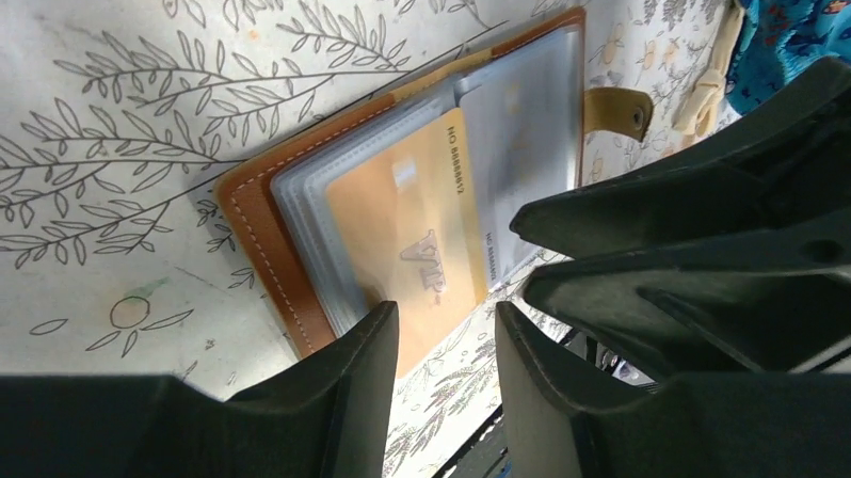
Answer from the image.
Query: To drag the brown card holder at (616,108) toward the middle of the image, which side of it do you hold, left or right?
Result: left
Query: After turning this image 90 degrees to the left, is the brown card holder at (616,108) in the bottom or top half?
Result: top
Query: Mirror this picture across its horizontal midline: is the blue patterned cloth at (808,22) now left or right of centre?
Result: right
